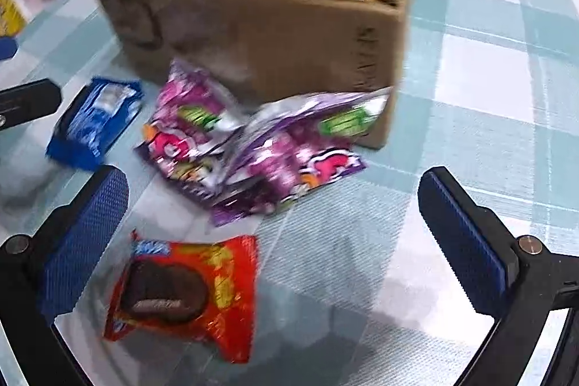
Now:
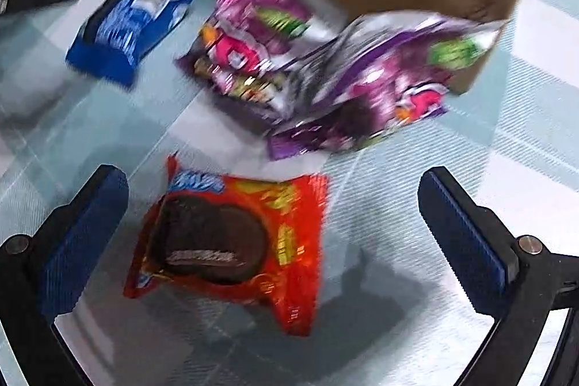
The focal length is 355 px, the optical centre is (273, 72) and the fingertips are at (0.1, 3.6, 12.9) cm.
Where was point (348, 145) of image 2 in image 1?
[271, 209]
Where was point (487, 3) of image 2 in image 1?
[370, 75]
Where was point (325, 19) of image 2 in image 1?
[232, 112]
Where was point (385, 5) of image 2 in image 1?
[283, 91]
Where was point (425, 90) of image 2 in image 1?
[330, 156]
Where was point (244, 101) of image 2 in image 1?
[183, 182]
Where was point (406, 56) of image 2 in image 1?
[298, 134]
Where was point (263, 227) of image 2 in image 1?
[202, 279]
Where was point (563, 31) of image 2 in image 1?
[492, 62]
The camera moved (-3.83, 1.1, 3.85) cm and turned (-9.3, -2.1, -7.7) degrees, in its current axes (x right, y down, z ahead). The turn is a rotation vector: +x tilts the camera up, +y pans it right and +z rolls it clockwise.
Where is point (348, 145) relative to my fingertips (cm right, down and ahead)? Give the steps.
Match in image 1: (271, 209)
Lens distortion: small
Corrected for the turn = (271, 209) rotated by (9.3, 2.1, 7.7) degrees = (270, 146)
Disparity in x = 270 − 348 = -78 px
Pixels from centre = 270 − 273 = -3 px
Depth = (focal length × move right − pixels from centre × move ahead) / disparity = (355 × (-3.83) − (-3) × 3.85) / (-78) = (-1359.65 − (-11.55)) / (-78) = -1348.1 / (-78) = 17.3 cm
Right of the camera ≈ 3.8 cm
Down from the camera ≈ 3.7 cm
From the fingertips = (right, down, depth) − fingertips = (3.8, 3.7, 17.3) − (0.1, 3.6, 12.9) = (3.7, 0.1, 4.4) cm
Between the fingers? no
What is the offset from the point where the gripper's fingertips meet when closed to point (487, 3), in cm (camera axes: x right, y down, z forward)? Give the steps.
Match in image 1: (370, 75)
Lens distortion: too large to triangulate
Estimated depth ≈ 13.9 cm
Right of the camera ≈ 9.8 cm
Down from the camera ≈ -3.2 cm
From the fingertips = (right, down, depth) − fingertips = (9.8, -3.2, 13.9) − (0.1, 3.6, 12.9) = (9.7, -6.8, 1.0) cm
Between the fingers? no
